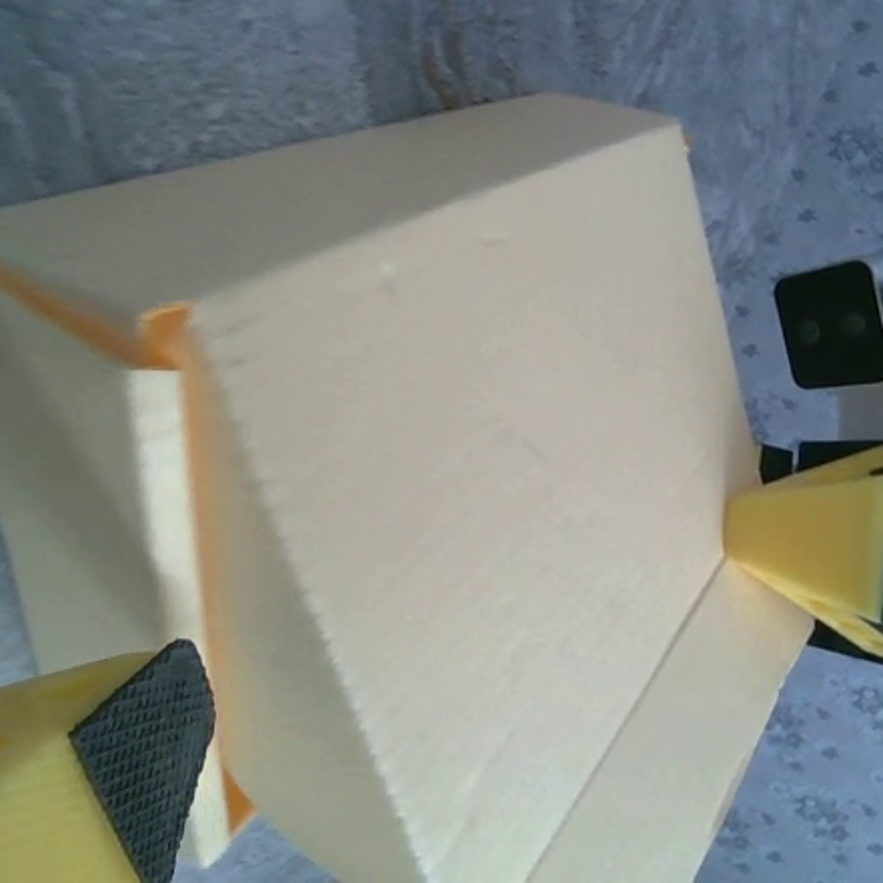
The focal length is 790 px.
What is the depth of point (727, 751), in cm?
18.8
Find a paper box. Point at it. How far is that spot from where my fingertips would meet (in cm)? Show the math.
Where the fingertips would meet: pixel (547, 699), depth ≈ 9.3 cm
Paper box: pixel (427, 423), depth ≈ 11.1 cm
Forward = object depth - fingertip depth = 11.1 - 9.3 = 1.8 cm
Right of the fingertips ≈ -1.7 cm
Down from the fingertips ≈ -3.2 cm
Total distance = √(forward² + right² + down²) = √(1.8² + (-1.7)² + (-3.2)²) = 4.0 cm
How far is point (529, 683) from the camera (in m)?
0.129
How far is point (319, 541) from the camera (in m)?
0.095
